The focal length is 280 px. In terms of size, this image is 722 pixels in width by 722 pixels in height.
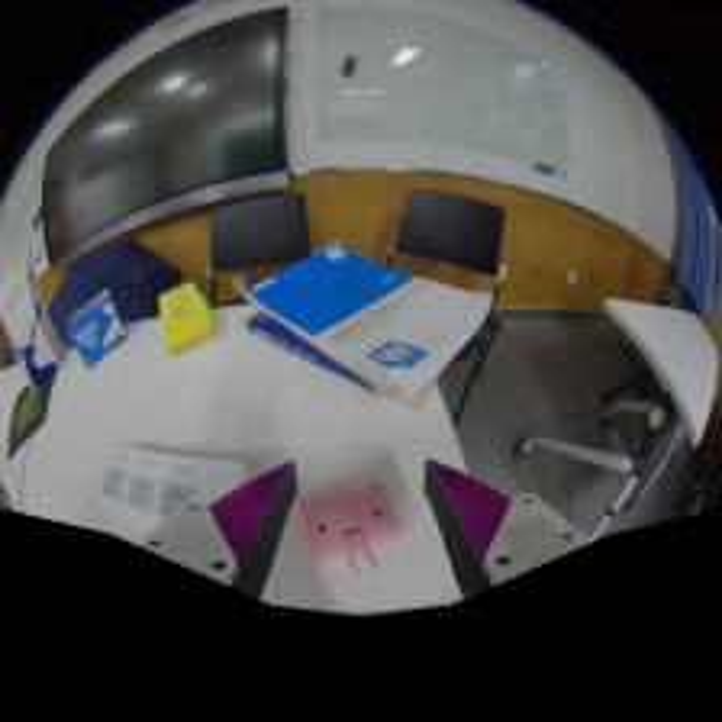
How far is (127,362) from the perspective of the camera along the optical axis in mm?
330

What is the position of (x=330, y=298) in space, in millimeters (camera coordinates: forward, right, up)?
(389, -43, 87)

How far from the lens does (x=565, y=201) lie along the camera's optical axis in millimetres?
1199

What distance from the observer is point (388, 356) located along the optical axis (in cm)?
28.9

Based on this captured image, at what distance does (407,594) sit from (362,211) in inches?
56.03

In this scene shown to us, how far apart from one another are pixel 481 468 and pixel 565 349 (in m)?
1.206

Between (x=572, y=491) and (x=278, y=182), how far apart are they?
1885 mm

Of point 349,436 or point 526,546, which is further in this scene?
point 349,436

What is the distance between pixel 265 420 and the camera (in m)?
0.269

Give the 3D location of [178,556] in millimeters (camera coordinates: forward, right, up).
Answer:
(60, -62, -66)

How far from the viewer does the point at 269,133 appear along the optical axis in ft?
2.782

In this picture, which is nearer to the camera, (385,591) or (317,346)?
(385,591)

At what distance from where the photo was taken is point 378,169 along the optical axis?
1.102m

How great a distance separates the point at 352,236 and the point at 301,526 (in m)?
1.374

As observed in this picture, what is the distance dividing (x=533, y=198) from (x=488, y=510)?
1.784 meters

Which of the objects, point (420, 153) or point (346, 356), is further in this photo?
point (420, 153)

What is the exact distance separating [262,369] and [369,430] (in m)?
0.152

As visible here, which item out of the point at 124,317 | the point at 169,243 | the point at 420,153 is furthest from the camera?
the point at 169,243

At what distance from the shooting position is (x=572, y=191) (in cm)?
114.4

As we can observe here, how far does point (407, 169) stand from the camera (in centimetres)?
111.1

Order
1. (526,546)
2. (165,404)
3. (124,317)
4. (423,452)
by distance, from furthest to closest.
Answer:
1. (124,317)
2. (165,404)
3. (423,452)
4. (526,546)

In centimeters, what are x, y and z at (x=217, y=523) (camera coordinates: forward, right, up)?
(8.8, -5.8, -6.6)

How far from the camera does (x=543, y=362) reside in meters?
1.492
